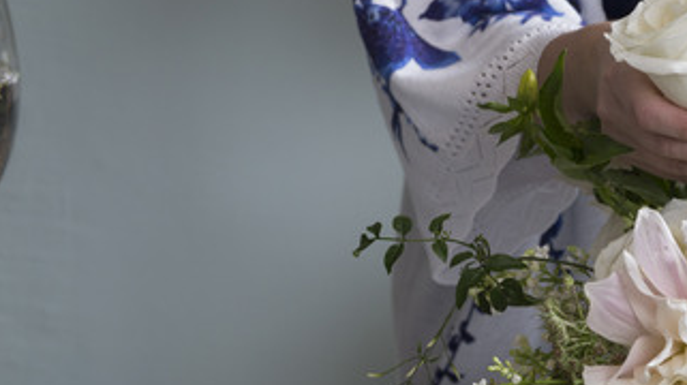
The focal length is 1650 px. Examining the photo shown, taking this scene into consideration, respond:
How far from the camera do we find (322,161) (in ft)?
6.10

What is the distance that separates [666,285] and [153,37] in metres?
1.22

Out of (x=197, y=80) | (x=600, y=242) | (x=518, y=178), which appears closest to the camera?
(x=600, y=242)

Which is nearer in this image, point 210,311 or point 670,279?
point 670,279

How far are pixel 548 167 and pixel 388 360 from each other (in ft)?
2.81

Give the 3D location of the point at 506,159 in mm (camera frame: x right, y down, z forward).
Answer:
(104, -21, 1054)

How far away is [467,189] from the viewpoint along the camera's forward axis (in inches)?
42.1

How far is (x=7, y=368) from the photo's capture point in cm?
194

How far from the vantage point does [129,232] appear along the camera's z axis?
1892mm

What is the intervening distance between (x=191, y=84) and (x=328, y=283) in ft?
0.91

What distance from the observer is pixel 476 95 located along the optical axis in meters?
1.04

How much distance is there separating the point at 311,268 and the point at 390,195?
0.12 meters

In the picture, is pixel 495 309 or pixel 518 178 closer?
pixel 495 309

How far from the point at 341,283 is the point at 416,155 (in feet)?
2.71

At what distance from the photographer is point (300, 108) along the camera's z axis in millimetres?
1843

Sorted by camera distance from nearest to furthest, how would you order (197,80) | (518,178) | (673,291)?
(673,291) → (518,178) → (197,80)

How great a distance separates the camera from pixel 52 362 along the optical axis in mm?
1941

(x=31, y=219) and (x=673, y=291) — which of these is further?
(x=31, y=219)

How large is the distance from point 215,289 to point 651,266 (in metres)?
1.27

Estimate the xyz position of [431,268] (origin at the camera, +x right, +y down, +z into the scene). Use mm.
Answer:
(61, 53, 1148)

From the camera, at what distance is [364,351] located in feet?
6.30

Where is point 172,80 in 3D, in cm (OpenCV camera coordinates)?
(-19, -12, 184)

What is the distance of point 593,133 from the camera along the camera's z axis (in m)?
0.80
